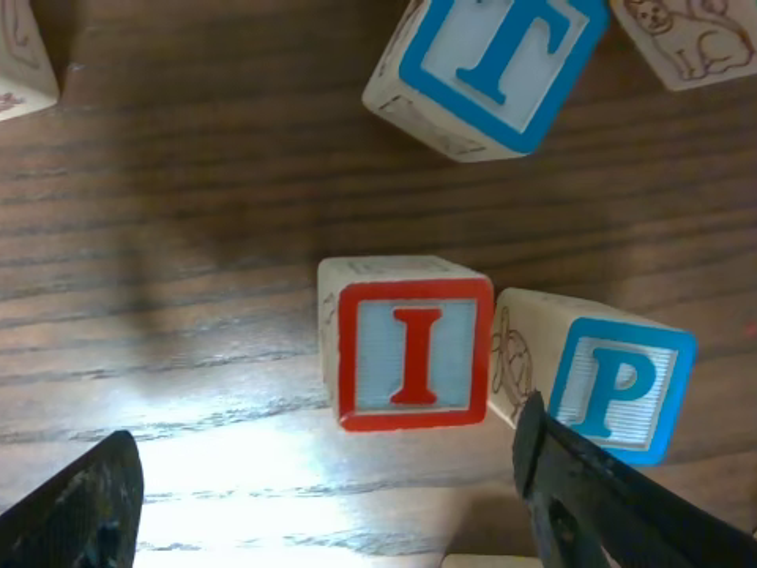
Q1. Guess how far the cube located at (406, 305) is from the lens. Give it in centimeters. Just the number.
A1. 9.5

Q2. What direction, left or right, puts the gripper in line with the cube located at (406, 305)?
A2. right

